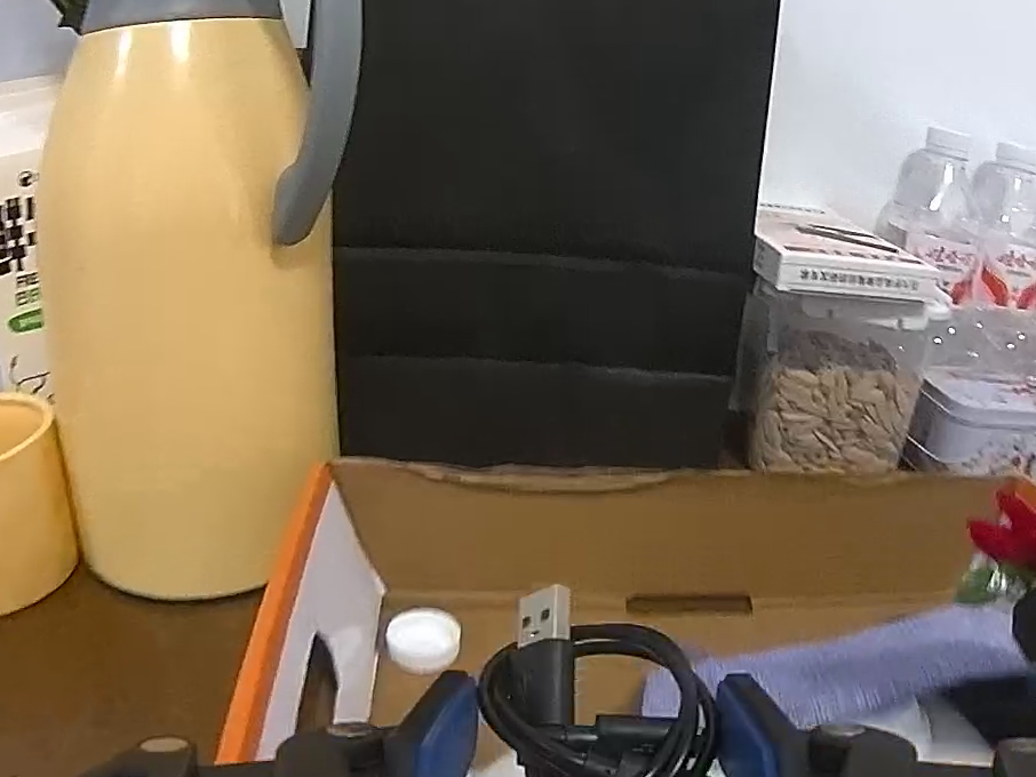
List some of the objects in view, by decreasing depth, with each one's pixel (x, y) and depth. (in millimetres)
1. clear plastic water bottle: [927, 214], 548 mm
2. clear plastic jar: [835, 385], 486 mm
3. white carton: [796, 249], 426 mm

